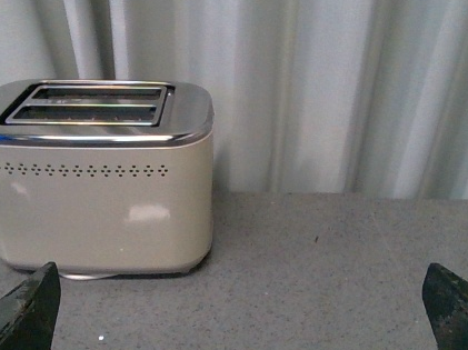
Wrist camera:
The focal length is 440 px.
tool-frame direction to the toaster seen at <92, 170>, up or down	down
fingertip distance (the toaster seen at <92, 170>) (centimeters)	33
